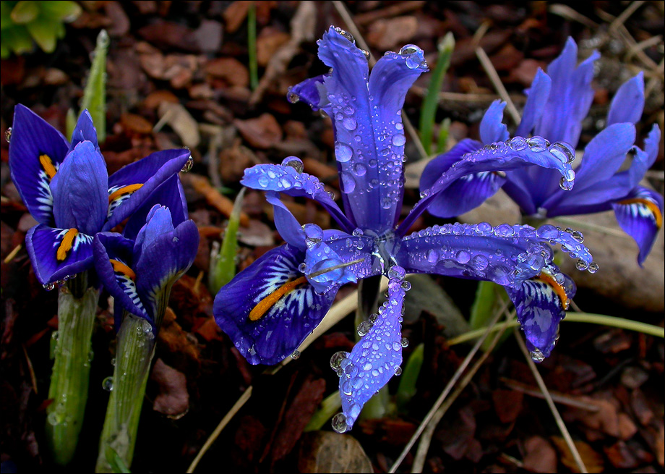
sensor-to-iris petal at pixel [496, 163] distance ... 14.8 cm.
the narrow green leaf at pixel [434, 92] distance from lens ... 22.8 cm.
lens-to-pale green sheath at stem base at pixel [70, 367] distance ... 15.6 cm.
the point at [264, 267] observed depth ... 14.5 cm.
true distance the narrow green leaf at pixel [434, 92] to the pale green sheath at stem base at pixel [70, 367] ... 11.7 cm.
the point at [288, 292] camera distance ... 14.5 cm.
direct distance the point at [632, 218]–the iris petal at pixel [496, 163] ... 4.5 cm.
